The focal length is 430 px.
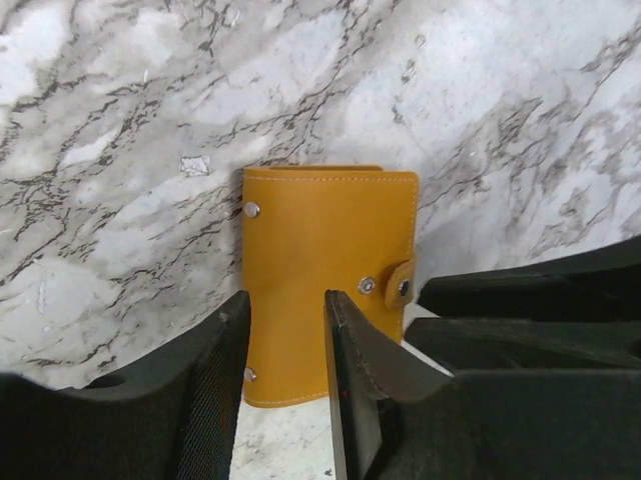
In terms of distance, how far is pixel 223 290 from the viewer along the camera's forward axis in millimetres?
183

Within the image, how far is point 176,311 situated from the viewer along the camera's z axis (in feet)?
0.571

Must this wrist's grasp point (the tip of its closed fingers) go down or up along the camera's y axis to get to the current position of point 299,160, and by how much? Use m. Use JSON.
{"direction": "up", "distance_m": 0.055}

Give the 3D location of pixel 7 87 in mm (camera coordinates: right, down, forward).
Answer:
(-96, -47, 130)

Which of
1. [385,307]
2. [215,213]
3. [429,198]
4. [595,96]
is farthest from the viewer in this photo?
[595,96]

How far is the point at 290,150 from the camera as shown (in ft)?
0.603

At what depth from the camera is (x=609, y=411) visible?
0.033 meters

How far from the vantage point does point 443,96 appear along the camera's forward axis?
22.1 centimetres

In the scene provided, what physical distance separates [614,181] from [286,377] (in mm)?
289

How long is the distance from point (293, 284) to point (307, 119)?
0.070 meters

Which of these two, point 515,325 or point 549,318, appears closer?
point 515,325

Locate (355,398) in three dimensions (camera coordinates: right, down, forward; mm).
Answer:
(6, 28, 76)

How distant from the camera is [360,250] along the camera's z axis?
0.189 meters

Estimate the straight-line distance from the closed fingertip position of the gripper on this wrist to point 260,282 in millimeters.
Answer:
29

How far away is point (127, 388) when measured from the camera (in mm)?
66

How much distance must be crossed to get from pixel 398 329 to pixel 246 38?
14.5 cm

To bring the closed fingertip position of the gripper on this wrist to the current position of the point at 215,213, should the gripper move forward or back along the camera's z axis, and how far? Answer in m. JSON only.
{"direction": "forward", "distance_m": 0.025}

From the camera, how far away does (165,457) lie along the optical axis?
59 millimetres

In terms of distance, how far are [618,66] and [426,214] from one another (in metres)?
0.185

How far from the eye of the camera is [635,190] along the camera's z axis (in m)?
0.345

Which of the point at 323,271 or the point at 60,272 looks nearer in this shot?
the point at 60,272

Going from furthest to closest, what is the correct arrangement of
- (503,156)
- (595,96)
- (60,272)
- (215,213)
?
1. (595,96)
2. (503,156)
3. (215,213)
4. (60,272)

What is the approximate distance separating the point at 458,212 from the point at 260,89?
0.436 feet

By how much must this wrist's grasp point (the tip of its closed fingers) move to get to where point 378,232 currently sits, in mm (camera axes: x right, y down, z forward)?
(37, -24, 43)

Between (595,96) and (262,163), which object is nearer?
(262,163)

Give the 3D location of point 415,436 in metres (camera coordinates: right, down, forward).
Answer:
(0.010, 0.022, 0.047)
